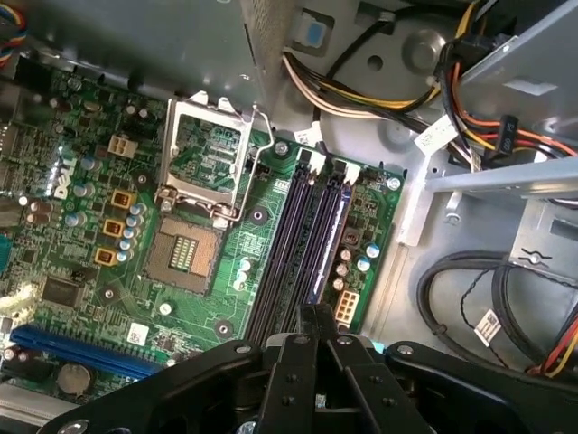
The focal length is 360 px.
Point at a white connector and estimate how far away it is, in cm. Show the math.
Position in the image: (343, 307)
Opposite edges: (341, 323), (352, 291)
Span in the image = sqrt((352 - 341)^2 + (323 - 291)^2) = 34 px
Actual span ≈ 2.0 cm
Depth = focal length * actual span / span in the image = 360 * 2.0 / 34 = 21.2 cm
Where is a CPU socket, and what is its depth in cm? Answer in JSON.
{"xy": [163, 251], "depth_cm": 21.9}
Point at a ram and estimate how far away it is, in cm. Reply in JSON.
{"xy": [337, 226], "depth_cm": 19.4}
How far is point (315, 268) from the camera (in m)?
0.216
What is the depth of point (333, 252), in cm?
20.1
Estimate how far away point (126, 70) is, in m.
0.205
